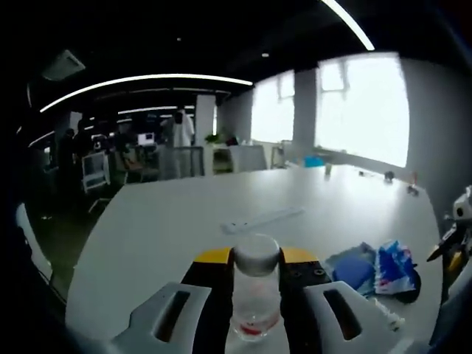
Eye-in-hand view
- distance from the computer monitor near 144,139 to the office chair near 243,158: 226.4 cm.
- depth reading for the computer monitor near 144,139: 249.3 cm.
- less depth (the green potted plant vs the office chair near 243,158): The office chair.
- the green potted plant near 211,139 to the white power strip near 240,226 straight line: 330.3 cm.
